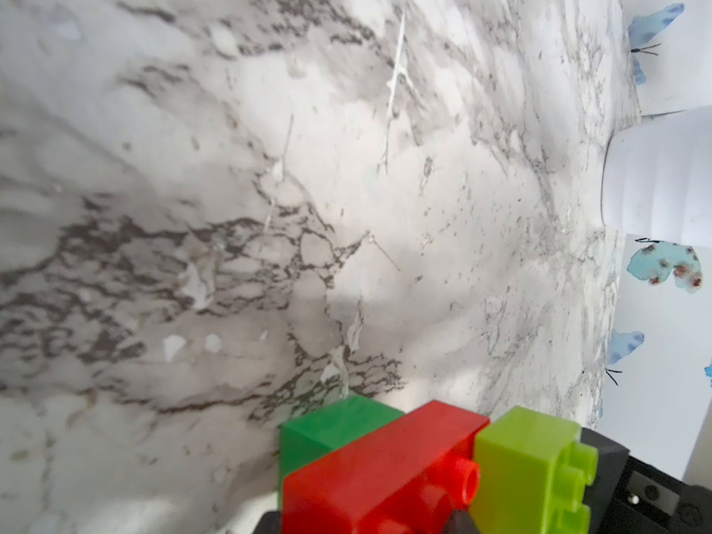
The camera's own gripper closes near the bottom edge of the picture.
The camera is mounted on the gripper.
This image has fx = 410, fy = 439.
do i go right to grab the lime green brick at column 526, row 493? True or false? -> True
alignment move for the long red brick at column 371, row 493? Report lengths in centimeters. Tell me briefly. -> The move is 0.3cm to the right and 2.3cm up.
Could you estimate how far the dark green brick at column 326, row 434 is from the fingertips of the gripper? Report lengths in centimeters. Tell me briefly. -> 2.0cm, roughly.
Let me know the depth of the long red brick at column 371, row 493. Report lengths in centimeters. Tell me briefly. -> It's 7.6cm away.
